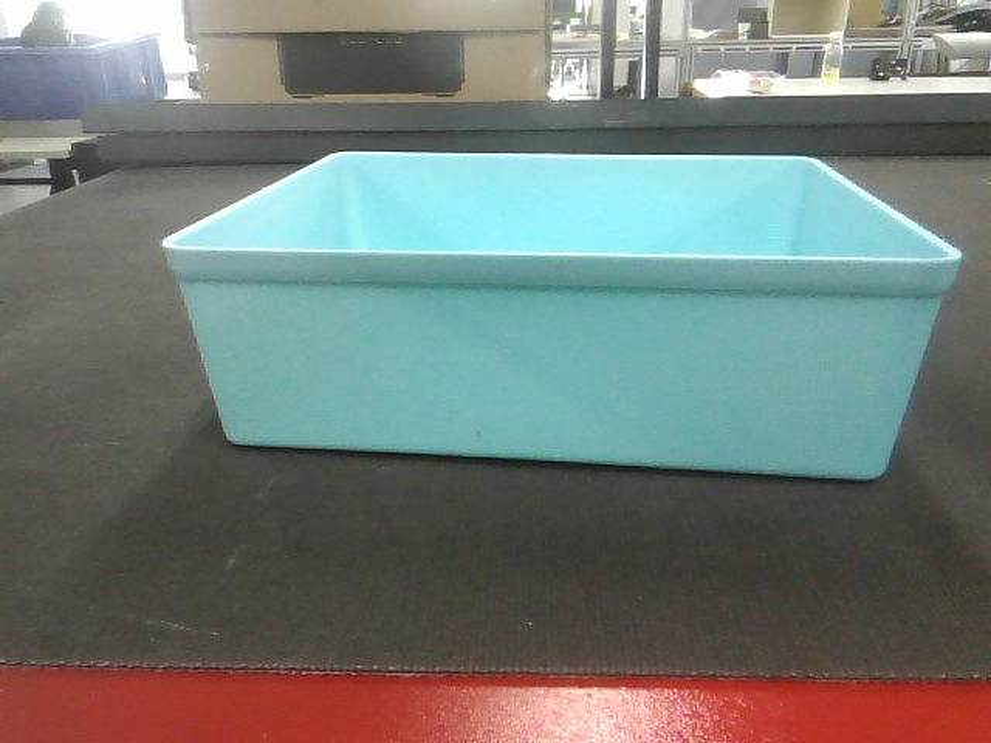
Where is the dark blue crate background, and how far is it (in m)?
(36, 81), 1.695 m
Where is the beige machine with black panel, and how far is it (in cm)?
(245, 50), 104.8 cm
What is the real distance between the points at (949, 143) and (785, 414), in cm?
91.0
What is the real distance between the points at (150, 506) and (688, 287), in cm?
24.1
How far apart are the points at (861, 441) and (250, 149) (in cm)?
98.3
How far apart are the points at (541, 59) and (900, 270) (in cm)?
84.9
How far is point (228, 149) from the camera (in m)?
1.068
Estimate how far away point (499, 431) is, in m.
0.340
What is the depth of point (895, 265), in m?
0.281
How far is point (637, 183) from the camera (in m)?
0.508
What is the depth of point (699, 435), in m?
0.325
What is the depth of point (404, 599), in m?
0.268
